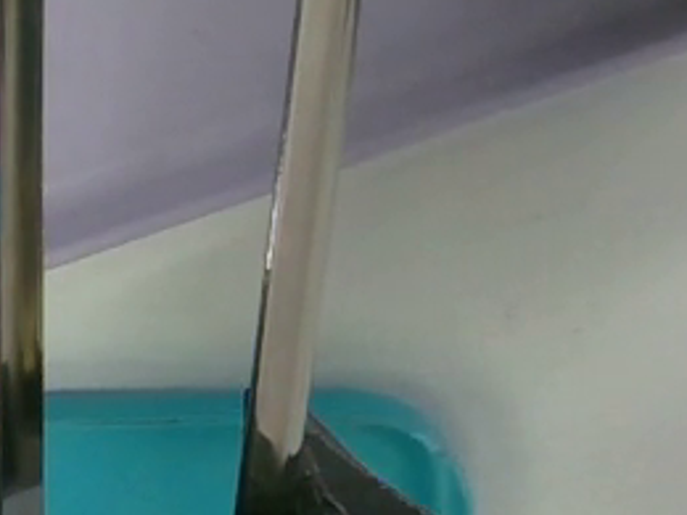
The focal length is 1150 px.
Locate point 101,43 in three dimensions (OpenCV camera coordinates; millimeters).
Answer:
(-38, -33, 174)

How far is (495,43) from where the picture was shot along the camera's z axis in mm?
187

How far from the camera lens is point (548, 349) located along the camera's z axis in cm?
21.5

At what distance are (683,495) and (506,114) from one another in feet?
0.291

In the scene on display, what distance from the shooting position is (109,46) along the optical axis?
17.4 centimetres

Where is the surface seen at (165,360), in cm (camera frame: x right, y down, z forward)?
(-3.2, 1.8, 20.0)

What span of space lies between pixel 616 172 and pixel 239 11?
71 millimetres

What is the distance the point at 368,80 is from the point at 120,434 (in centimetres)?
7.6

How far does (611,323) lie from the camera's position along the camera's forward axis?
0.707 feet

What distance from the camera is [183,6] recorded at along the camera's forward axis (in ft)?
0.572

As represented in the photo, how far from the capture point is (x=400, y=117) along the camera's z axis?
0.610 ft

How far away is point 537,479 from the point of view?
0.743ft

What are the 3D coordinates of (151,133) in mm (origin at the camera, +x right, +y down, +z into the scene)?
(-31, -20, 181)

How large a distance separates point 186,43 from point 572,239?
7.6 cm

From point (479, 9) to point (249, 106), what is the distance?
0.126ft

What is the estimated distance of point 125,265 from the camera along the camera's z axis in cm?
19.1

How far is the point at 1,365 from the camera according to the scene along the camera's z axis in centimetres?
10.1
